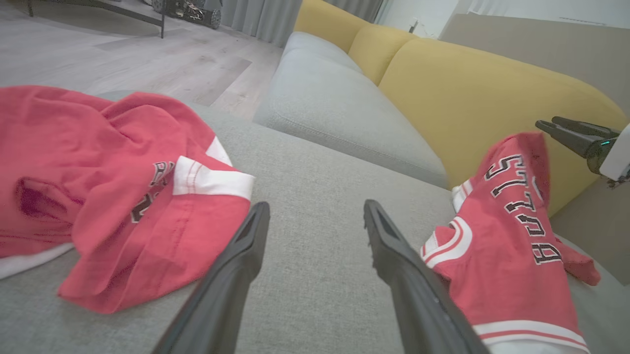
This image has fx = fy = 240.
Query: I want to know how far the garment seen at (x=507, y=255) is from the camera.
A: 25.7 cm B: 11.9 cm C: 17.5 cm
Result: A: 25.7 cm
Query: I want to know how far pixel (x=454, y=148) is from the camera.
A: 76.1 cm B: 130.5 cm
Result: A: 76.1 cm
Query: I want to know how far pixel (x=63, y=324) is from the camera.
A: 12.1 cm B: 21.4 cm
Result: A: 12.1 cm
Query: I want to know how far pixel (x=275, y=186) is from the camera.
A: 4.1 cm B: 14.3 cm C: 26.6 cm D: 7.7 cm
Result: C: 26.6 cm
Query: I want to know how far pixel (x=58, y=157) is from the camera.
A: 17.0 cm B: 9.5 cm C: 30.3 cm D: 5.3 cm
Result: A: 17.0 cm
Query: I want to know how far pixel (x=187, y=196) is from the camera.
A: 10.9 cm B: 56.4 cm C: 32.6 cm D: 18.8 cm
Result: D: 18.8 cm
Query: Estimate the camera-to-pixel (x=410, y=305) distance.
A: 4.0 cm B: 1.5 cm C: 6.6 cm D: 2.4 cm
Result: C: 6.6 cm
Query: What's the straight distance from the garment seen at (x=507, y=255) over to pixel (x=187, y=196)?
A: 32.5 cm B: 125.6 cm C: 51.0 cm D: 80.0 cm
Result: A: 32.5 cm
